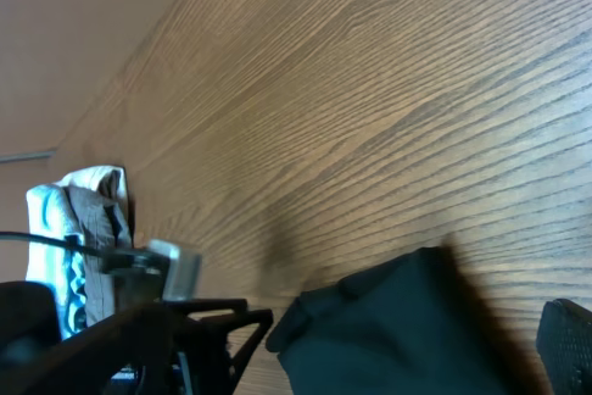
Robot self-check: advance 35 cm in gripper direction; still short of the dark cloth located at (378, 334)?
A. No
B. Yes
A
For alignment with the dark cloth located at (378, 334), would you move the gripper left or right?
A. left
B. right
B
